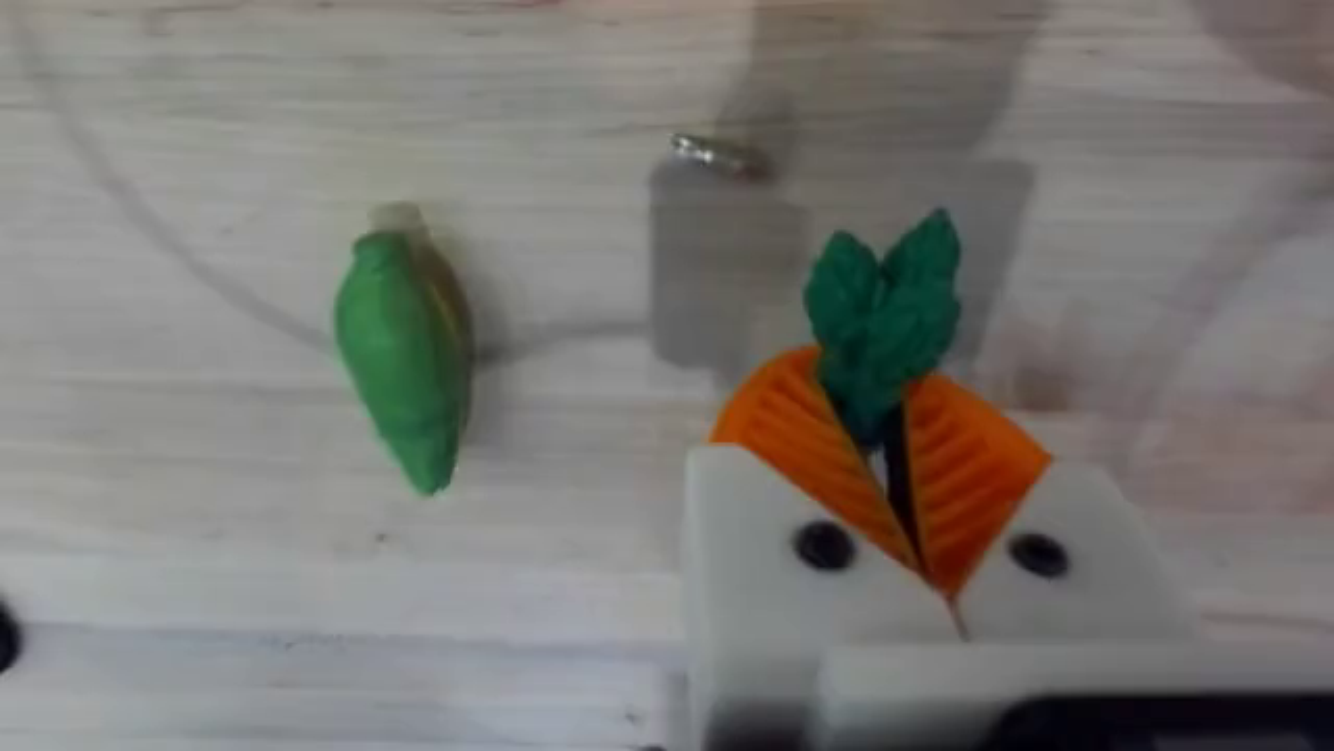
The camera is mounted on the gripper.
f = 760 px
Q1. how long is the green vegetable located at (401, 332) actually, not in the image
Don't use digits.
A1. sixty-eight millimetres

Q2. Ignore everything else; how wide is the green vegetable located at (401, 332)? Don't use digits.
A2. thirty-four millimetres

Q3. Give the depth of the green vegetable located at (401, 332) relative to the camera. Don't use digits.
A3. two hundred six millimetres

